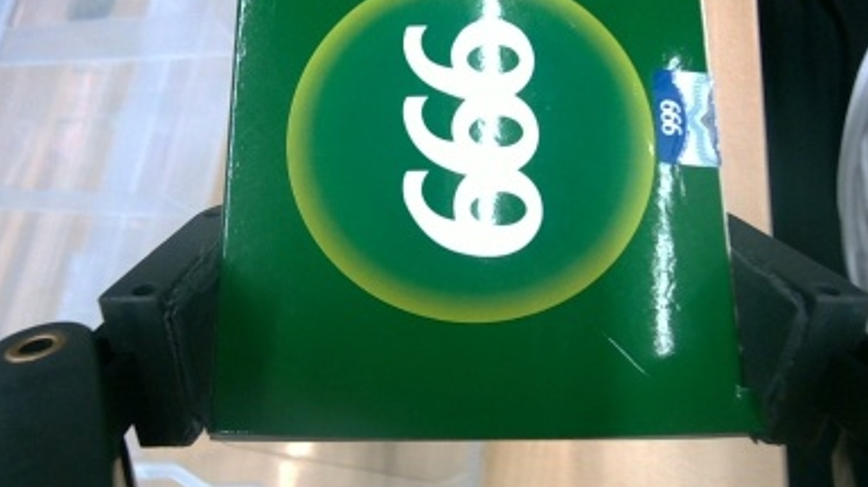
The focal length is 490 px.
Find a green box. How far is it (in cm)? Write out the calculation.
Position in the image: (476, 278)
Edge pixels: (226, 204), (720, 204)
Size in the image = 720 - 226 = 494 px
True size ≈ 8.1 cm
Depth = focal length · true size / size in the image = 490 · 8.1 / 494 = 8.0 cm
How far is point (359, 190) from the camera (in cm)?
7.8
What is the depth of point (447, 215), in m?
0.077
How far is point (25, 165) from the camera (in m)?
0.390
